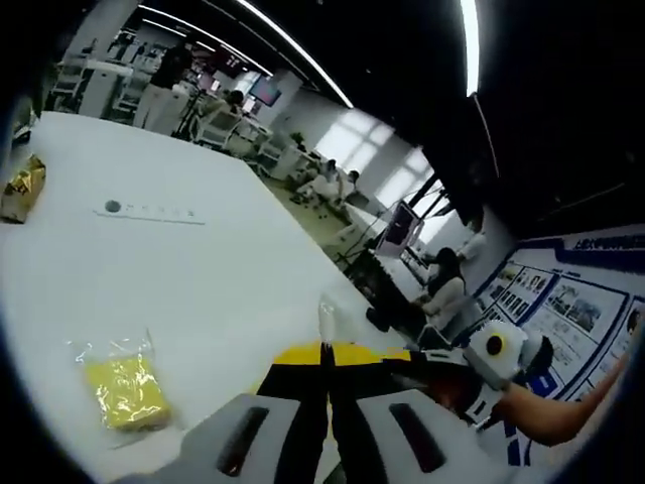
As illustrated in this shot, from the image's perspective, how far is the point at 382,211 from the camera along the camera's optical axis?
465.4 centimetres

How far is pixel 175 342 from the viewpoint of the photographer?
0.220m

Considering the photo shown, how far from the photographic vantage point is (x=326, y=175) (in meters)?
4.187

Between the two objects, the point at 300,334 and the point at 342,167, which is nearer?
the point at 300,334

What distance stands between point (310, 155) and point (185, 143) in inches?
168.26

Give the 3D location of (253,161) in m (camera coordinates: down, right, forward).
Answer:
(-1.550, -1.423, 3.766)

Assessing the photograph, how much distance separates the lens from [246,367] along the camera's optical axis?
269 mm

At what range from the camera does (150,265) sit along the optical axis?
10.76 inches

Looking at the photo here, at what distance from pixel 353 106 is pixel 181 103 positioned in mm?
4404

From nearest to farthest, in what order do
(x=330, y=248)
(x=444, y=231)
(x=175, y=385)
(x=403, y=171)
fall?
(x=175, y=385) < (x=330, y=248) < (x=444, y=231) < (x=403, y=171)

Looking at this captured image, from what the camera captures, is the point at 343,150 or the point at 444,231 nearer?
the point at 444,231

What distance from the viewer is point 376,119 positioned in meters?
4.698

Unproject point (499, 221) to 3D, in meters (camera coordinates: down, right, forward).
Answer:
(-0.427, 3.577, 3.349)

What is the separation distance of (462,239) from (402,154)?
7.679 feet

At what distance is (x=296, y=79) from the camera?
201.22 inches

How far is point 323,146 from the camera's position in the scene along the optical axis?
17.137 ft

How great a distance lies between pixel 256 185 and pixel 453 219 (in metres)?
4.275
